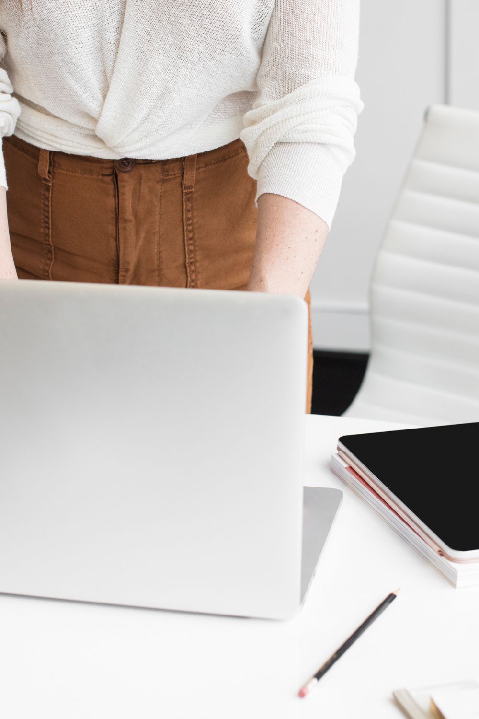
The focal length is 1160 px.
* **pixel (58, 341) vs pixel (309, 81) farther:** pixel (309, 81)
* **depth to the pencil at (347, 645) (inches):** 32.9
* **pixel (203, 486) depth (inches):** 32.8
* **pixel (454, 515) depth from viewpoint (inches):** 36.9
